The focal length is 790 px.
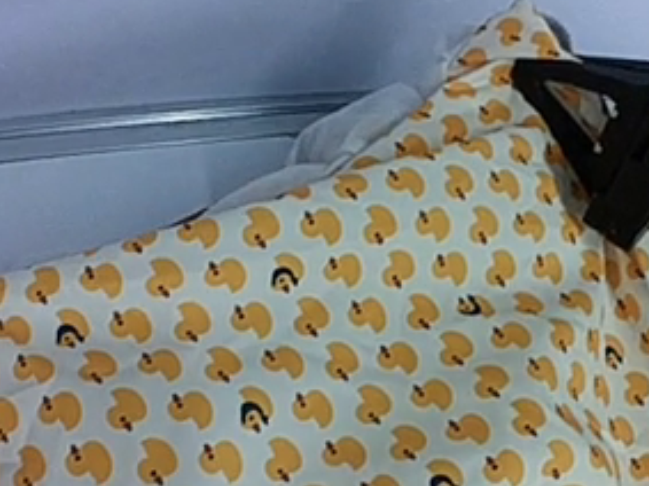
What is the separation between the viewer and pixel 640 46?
0.714 meters

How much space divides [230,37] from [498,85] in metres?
0.268

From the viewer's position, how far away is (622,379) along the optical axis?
0.321m

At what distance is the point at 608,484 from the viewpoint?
0.296 meters

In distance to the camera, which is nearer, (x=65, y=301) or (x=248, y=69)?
(x=65, y=301)

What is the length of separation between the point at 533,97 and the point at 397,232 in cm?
11.1

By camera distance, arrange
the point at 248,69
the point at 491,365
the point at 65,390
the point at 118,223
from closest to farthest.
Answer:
the point at 65,390 < the point at 491,365 < the point at 118,223 < the point at 248,69

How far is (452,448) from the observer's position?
27.4 cm

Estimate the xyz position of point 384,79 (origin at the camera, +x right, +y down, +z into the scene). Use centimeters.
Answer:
(5.0, -14.1, 66.4)

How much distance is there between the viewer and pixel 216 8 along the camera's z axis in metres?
0.549

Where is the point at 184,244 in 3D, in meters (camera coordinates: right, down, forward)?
(-0.053, 0.000, 0.294)

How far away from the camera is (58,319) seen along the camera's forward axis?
0.275 metres

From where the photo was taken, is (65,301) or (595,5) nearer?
(65,301)

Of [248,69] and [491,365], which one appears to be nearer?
[491,365]

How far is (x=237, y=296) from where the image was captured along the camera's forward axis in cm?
29.2

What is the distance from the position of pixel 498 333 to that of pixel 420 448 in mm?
59

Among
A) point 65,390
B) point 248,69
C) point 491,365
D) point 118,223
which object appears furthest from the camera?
point 248,69

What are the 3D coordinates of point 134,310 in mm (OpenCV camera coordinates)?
(-70, 24, 282)

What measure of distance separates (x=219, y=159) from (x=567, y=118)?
294 mm

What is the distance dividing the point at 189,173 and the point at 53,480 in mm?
347

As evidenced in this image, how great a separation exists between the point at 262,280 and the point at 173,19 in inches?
12.49

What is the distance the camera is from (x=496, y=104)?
36.9cm

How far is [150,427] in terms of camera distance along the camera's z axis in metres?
0.257
